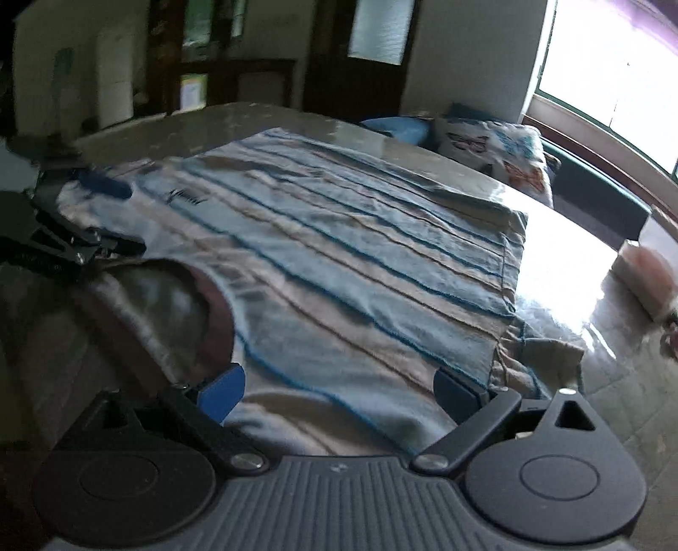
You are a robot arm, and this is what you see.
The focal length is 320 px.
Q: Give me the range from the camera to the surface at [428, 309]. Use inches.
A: 8.4
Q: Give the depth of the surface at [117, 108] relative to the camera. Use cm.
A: 271.4
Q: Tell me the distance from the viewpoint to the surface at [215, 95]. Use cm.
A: 249.7
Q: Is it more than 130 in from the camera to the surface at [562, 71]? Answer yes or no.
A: no
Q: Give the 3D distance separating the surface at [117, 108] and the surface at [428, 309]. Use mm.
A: 4458
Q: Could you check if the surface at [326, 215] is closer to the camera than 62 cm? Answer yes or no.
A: yes
